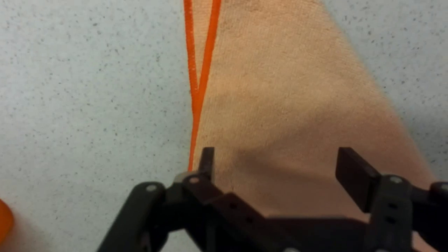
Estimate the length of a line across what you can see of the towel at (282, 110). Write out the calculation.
True size ~ 15.0 cm
Edge pixels: (193, 110), (393, 110)
Size in the image = 393 - 193 = 200 px
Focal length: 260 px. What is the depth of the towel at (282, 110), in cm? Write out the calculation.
Depth = focal length * true size / size in the image = 260 * 15.0 / 200 = 19.5 cm
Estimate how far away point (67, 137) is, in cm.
22.2
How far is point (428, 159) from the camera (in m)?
0.202
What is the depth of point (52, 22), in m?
0.188
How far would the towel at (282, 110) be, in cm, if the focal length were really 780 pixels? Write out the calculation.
Depth = focal length * true size / size in the image = 780 * 15.0 / 200 = 58.5 cm
